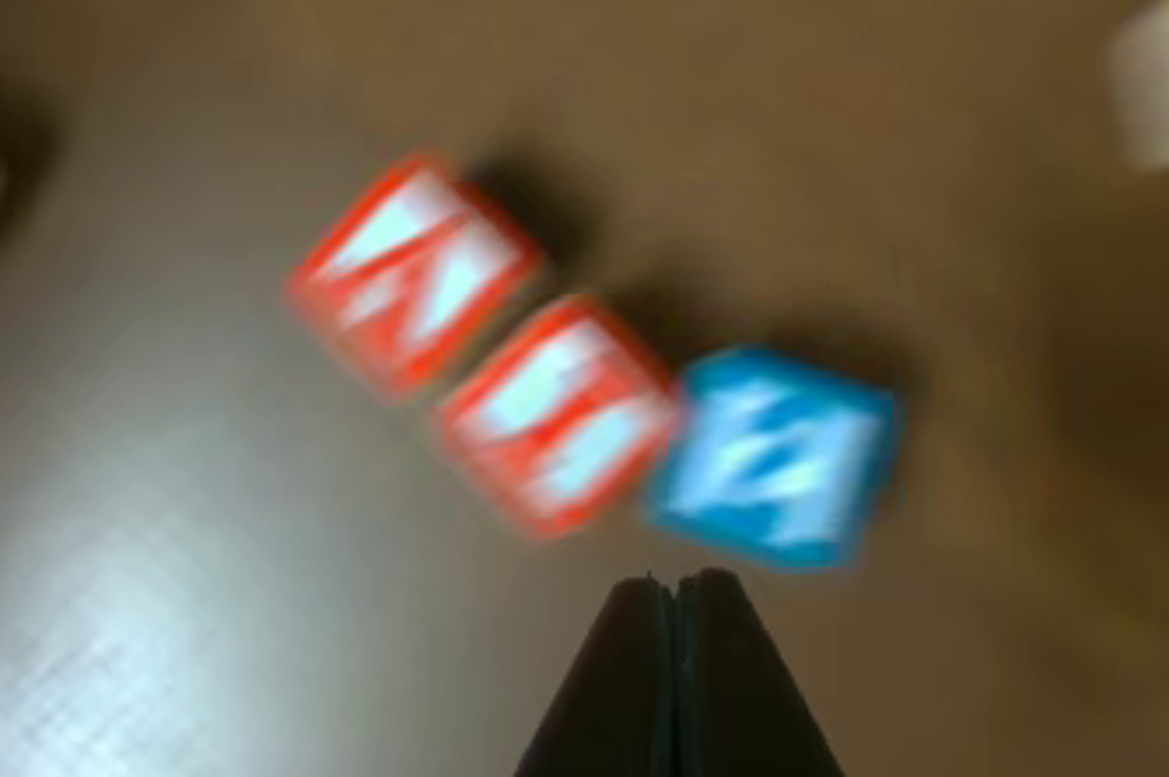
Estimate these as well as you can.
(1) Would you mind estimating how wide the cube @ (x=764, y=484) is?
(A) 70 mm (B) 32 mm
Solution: B
